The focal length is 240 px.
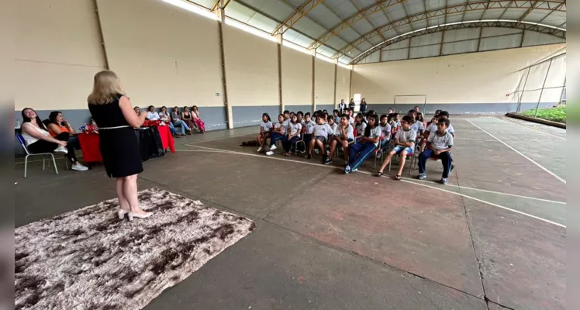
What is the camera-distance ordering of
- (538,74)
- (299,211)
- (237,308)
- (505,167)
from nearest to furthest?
(237,308) < (299,211) < (505,167) < (538,74)

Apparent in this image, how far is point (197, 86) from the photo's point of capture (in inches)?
357

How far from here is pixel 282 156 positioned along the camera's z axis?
5359 millimetres

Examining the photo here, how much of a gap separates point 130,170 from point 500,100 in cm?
2144

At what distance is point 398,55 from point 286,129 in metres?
17.0

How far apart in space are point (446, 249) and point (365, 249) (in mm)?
683

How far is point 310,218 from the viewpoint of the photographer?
2.50 m

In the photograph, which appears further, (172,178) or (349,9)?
(349,9)

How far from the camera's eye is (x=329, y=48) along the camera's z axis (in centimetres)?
1659

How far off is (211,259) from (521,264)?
2403mm

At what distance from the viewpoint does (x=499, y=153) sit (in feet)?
17.2

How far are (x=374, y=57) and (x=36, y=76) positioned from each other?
65.4 ft

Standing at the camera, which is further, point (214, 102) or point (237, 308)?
point (214, 102)

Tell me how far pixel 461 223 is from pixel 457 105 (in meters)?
18.9

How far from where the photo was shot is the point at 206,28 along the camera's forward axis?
29.6 feet

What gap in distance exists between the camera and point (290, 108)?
14281 millimetres

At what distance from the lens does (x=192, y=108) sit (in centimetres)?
886

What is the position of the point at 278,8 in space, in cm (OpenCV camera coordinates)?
(-50, -652, 1060)

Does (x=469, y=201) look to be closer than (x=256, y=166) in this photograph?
Yes

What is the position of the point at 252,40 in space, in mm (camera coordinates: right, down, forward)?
(-1738, -5286, 10977)

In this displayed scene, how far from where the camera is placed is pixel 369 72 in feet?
65.8

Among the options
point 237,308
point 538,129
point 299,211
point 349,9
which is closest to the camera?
point 237,308

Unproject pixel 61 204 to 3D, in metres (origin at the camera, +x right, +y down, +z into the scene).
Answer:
(-2.74, 0.60, 2.85)
